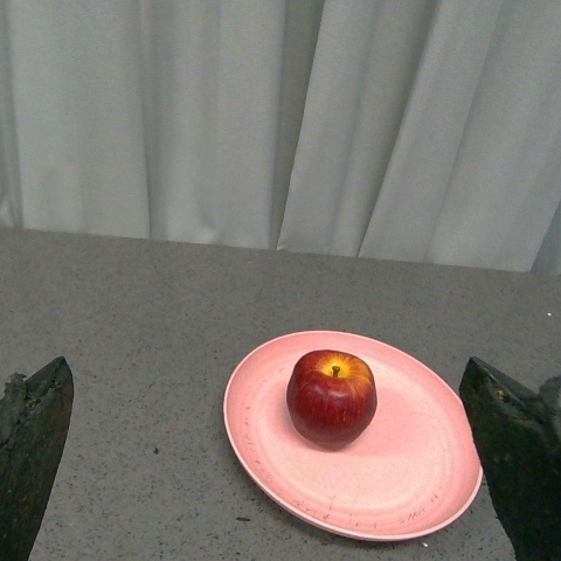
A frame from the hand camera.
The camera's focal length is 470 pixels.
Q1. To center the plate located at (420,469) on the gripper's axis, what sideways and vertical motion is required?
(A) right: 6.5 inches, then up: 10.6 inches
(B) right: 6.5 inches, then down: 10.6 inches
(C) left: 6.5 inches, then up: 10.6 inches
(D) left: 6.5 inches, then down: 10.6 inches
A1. B

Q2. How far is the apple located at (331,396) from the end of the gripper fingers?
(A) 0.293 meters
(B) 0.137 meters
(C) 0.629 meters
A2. A

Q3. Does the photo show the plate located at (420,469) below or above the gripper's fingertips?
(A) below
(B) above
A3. A

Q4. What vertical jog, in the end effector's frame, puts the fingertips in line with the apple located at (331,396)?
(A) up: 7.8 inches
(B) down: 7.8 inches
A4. B

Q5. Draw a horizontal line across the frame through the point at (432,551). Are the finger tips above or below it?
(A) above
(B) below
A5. A

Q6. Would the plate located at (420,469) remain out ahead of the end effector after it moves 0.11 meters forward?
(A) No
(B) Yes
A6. B

